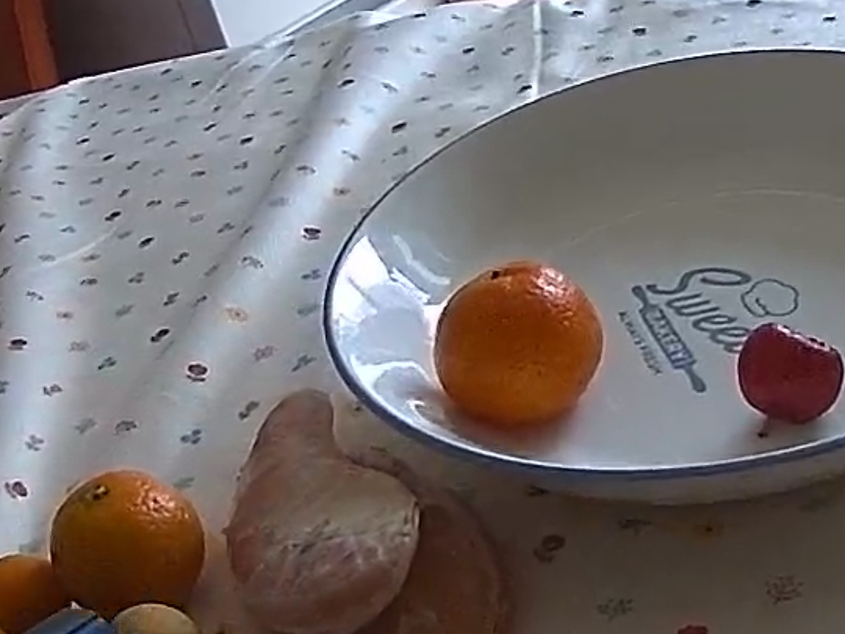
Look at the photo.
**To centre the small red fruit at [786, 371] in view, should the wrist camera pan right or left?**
right

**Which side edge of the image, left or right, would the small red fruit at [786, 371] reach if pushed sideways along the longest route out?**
left

